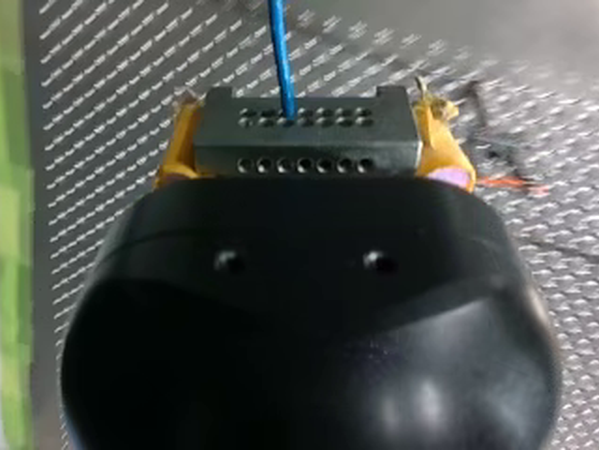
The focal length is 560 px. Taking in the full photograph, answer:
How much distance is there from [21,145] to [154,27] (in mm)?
184

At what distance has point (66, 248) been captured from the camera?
0.575 m

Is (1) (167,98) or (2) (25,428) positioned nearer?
(1) (167,98)

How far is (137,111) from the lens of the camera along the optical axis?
48.6 centimetres

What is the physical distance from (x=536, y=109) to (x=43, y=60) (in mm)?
403

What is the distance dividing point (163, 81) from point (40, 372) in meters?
0.416

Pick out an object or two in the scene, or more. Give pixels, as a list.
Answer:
- connector (307, 141)

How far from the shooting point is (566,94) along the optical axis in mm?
420

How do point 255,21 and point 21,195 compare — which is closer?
point 255,21

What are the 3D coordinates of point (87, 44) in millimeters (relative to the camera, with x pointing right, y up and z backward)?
(-176, 150, -464)

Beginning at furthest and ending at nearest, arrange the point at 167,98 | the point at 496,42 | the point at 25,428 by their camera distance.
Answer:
the point at 25,428 → the point at 167,98 → the point at 496,42

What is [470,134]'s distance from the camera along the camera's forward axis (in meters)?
0.446

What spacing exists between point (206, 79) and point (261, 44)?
0.055 metres

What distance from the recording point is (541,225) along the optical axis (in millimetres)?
473

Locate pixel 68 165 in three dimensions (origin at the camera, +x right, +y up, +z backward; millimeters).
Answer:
(-218, 56, -525)

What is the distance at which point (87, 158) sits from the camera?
518 millimetres

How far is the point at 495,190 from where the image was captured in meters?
0.465

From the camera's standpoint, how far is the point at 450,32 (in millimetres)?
413
